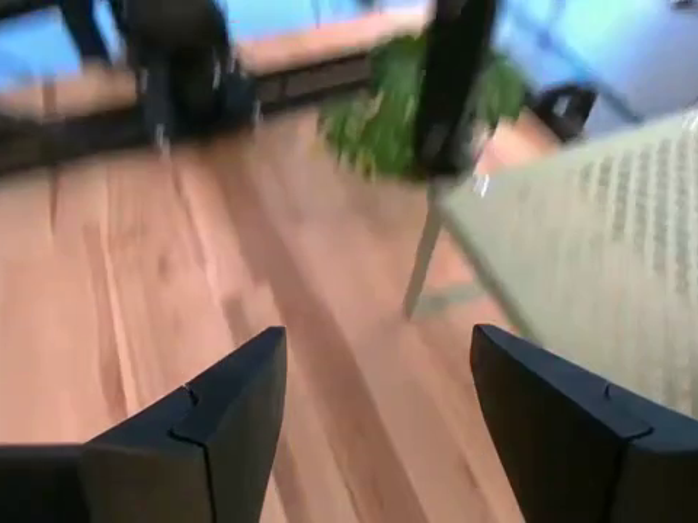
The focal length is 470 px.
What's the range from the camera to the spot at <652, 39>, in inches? I'd say 90.8 inches.
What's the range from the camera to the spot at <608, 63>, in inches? I'd say 85.8 inches.
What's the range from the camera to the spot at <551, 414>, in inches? I'd say 2.9 inches.
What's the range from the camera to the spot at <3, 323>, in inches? I'd say 15.3 inches.
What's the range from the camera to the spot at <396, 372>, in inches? I'd say 14.7 inches.
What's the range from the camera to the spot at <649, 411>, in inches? I'd say 2.6 inches.
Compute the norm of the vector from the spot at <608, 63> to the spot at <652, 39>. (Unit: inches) About 14.0 inches apart.
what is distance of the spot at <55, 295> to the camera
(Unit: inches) I'd say 15.9 inches.
